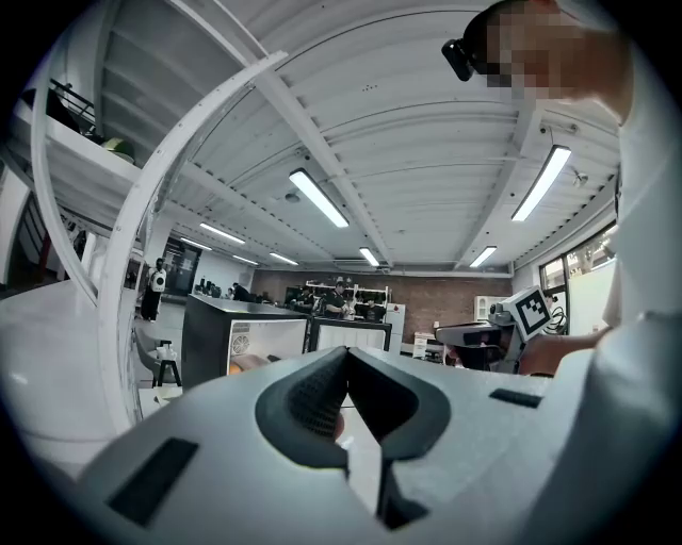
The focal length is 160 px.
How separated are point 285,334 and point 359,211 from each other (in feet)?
7.009

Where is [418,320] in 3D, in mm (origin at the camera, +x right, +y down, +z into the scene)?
(2239, 1536, 4434)

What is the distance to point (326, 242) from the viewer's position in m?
4.309

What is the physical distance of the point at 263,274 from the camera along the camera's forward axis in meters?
5.809

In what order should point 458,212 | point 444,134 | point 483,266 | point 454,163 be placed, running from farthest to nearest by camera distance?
point 483,266 → point 458,212 → point 454,163 → point 444,134

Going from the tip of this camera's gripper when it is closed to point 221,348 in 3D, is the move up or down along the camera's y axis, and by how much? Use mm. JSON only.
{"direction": "down", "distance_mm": 160}

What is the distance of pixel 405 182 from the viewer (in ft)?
6.100

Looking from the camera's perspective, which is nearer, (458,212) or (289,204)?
(458,212)

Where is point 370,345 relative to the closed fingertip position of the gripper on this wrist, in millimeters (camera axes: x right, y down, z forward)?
(128, 327, 646)

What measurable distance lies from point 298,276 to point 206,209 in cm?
347.6

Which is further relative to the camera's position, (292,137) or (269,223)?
(269,223)

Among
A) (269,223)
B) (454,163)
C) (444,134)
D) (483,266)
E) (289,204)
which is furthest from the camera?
(483,266)

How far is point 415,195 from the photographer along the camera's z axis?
2053 millimetres

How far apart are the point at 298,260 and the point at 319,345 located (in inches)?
191.14

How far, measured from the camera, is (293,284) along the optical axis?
17.945 ft

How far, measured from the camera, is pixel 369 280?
5144 mm

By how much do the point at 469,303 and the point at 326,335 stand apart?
5257 millimetres

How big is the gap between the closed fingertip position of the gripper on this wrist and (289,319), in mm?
577

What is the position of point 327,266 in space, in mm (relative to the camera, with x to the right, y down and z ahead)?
(-518, -101, 5367)

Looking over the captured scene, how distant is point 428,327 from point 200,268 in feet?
24.762

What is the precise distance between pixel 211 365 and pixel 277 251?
5.001m

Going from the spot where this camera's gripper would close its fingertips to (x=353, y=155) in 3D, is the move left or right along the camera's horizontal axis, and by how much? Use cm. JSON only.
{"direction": "right", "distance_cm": 10.6}

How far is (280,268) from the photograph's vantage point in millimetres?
5699

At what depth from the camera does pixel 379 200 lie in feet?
7.589

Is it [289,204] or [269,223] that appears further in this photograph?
[269,223]

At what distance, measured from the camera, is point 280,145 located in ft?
4.937

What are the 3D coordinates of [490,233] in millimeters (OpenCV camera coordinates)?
(2895, -708, 2471)
